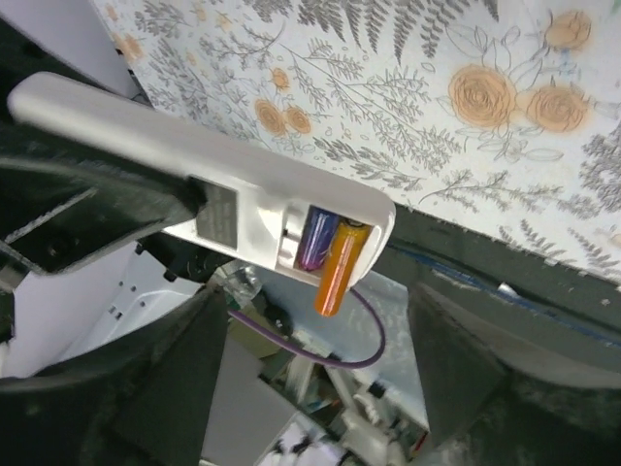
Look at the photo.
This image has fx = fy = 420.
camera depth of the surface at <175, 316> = 4.3 inches
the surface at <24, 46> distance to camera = 6.2 inches
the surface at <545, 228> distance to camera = 10.7 inches
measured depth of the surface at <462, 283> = 14.6 inches
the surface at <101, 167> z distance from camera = 5.3 inches
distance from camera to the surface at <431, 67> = 9.7 inches
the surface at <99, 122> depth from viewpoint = 5.2 inches
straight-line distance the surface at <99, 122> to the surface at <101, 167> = 0.5 inches
